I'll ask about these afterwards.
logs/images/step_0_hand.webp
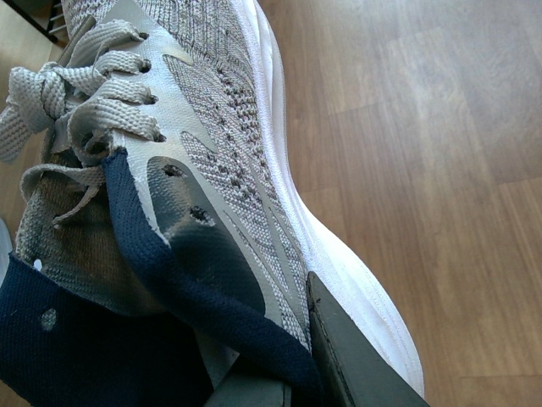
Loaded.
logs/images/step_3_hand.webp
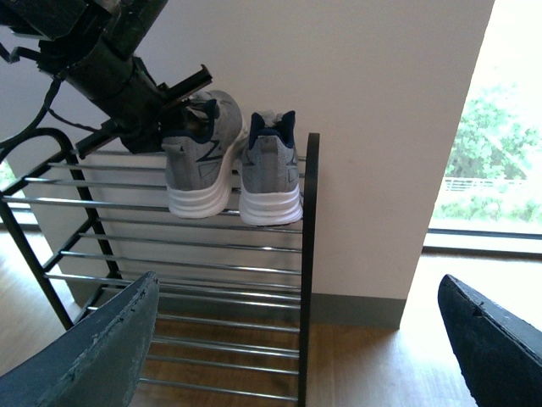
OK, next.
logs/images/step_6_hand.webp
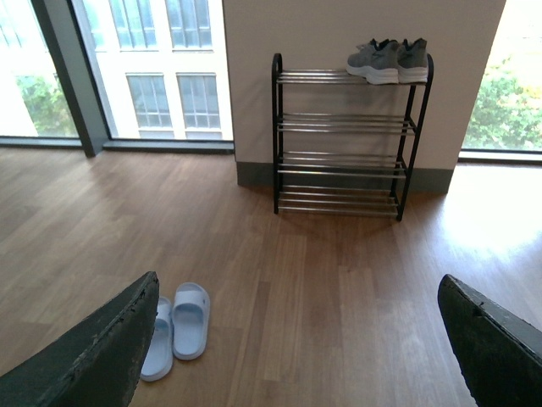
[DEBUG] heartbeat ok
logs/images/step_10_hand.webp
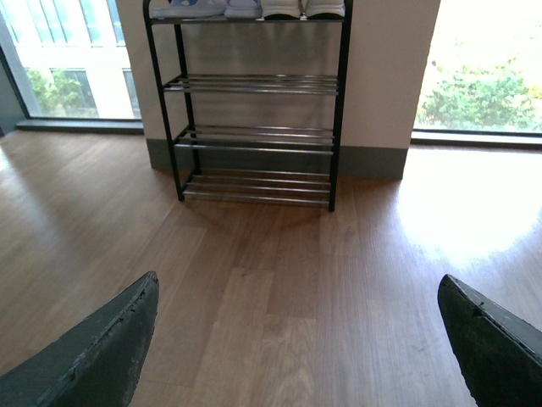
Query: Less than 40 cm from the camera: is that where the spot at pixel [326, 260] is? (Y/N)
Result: N
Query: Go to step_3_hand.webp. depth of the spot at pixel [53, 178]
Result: ~68.3 cm
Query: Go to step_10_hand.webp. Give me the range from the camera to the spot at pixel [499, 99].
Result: ~126.8 cm
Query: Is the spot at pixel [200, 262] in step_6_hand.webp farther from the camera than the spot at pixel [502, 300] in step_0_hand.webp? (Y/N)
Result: Y
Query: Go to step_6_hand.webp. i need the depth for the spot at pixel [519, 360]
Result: ~7.1 cm
